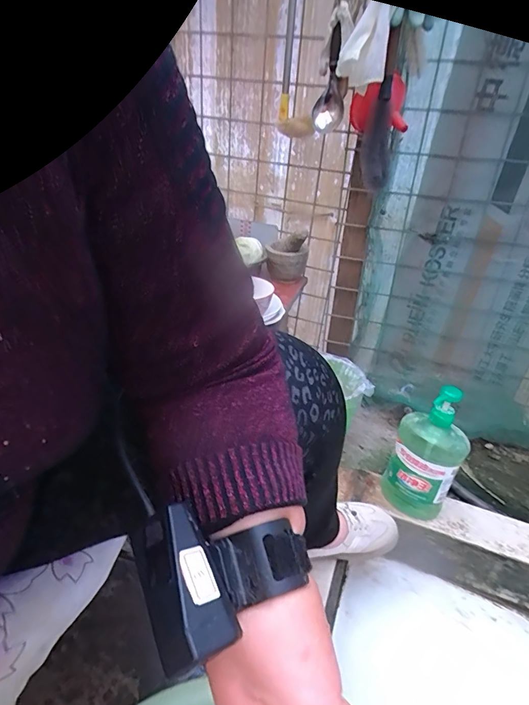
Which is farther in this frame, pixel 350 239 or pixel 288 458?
pixel 350 239

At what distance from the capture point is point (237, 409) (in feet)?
0.817

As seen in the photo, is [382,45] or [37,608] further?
[382,45]

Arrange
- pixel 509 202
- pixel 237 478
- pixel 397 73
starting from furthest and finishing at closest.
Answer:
pixel 509 202 → pixel 397 73 → pixel 237 478

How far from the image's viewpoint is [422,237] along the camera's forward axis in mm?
972

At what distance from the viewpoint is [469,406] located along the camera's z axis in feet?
3.600

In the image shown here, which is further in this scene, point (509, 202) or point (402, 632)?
point (509, 202)

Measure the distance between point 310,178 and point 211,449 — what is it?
0.924 metres

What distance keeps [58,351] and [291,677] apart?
0.617 ft

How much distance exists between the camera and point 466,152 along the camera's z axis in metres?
0.859

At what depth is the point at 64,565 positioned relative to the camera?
396 millimetres

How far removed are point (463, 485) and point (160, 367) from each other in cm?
96.1

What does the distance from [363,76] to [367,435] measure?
81.2 cm

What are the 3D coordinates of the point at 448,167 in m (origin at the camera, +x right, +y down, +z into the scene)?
(0.388, -0.390, 0.857)

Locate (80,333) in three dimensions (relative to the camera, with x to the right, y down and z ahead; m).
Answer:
(-0.086, -0.009, 0.190)

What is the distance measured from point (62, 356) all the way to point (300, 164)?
95.5cm

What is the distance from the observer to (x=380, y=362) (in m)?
1.159

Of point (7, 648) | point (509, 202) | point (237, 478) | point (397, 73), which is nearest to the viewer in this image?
point (237, 478)

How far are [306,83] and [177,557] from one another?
0.999 m

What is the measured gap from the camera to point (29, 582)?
37.7 cm

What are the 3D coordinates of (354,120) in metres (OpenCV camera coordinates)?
(0.180, -0.466, 0.814)

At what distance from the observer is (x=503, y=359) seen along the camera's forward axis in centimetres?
105.6

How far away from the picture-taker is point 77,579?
1.300 feet
